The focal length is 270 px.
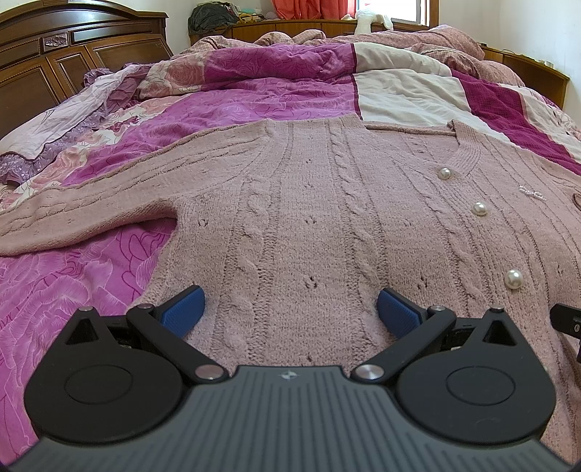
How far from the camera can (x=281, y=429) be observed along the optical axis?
0.04 m

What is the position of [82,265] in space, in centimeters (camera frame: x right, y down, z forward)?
(-15.9, 2.8, 16.1)

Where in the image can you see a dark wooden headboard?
(55, 55)

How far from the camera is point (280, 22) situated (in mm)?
1822

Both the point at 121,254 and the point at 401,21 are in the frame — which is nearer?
the point at 121,254

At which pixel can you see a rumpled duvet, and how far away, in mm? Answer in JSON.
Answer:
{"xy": [399, 40], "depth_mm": 833}

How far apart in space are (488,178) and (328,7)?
2436mm

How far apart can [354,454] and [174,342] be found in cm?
5.8

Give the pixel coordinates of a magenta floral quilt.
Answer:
(254, 98)

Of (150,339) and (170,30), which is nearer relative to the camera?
(150,339)

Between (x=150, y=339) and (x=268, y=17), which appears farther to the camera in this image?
(x=268, y=17)

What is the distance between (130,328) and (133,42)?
177.5cm

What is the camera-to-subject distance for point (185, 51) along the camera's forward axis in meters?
0.82

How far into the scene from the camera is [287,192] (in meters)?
0.21

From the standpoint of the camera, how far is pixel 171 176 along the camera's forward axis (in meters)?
0.24

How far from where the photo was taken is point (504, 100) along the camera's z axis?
459 mm

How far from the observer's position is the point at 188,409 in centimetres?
4.5

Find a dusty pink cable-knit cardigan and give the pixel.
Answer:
[309,203]

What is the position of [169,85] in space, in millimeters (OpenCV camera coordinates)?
(-335, -397, 623)

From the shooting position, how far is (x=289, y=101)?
1.615 feet

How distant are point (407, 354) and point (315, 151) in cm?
24.4
